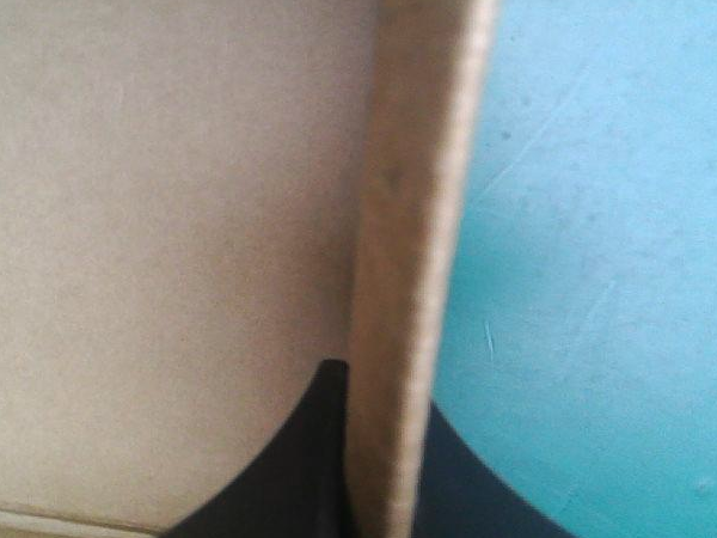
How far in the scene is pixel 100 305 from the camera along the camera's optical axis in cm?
17.3

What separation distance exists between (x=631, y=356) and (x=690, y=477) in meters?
0.041

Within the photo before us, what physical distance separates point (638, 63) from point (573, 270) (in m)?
0.055

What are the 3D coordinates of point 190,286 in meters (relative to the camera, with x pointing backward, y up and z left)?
(-0.169, -0.005, 0.048)

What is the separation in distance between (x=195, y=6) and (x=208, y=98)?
0.023m

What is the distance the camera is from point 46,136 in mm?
161

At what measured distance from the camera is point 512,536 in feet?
0.214

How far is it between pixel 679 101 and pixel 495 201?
51mm

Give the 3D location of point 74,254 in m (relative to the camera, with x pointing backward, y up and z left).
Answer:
(-0.169, 0.004, 0.081)

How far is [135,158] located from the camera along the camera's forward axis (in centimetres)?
16.1

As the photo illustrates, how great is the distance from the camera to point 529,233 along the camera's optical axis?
0.522ft

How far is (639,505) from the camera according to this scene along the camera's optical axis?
0.177m

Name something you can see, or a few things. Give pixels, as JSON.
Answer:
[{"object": "wall", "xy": [406, 226]}]

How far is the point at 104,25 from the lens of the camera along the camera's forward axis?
0.152 metres

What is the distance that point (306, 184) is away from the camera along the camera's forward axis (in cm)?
15.8
